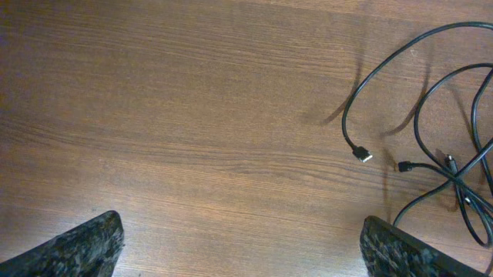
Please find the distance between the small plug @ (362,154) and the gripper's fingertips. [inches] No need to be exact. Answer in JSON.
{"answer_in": 13}
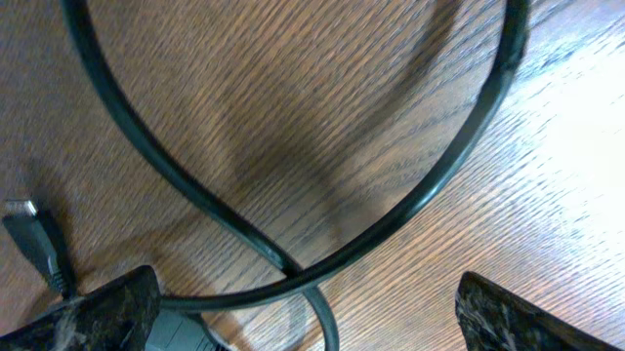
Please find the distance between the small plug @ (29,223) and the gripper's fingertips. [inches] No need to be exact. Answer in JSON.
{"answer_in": 5}
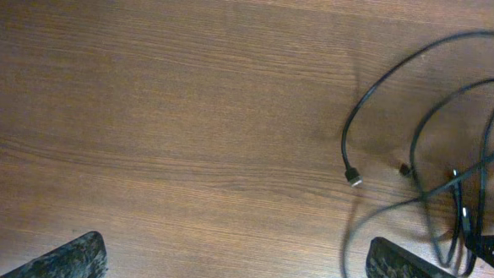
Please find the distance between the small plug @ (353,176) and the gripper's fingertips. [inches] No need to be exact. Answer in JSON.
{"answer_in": 13}
